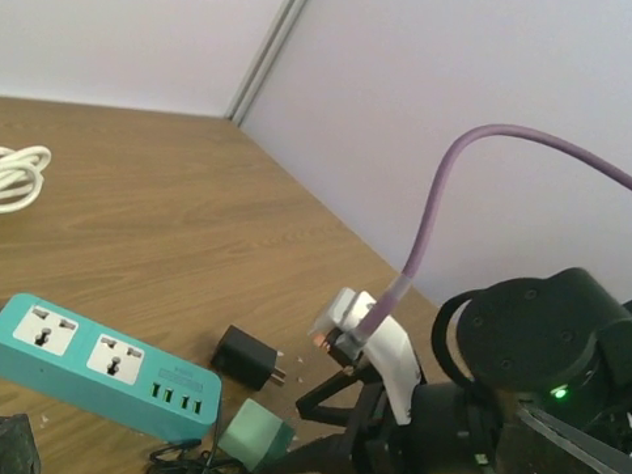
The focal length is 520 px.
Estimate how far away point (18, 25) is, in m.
0.57
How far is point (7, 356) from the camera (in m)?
0.32
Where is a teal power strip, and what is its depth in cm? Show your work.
Position in the image: (45, 347)
Edges: (87, 409), (118, 333)
Size in pixels = sqrt((118 - 87)^2 + (409 - 333)^2) = 82 px
Physical size ≈ 5.5 cm
Depth = focal length * physical size / size in pixels = 520 * 5.5 / 82 = 34.9 cm
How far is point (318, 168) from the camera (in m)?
0.88
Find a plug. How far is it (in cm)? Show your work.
Position in the image: (242, 356)
Edges: (242, 381), (261, 343)
Size in pixels = sqrt((261 - 242)^2 + (381 - 343)^2) = 42 px
Physical size ≈ 3.6 cm
Depth = focal length * physical size / size in pixels = 520 * 3.6 / 42 = 44.6 cm
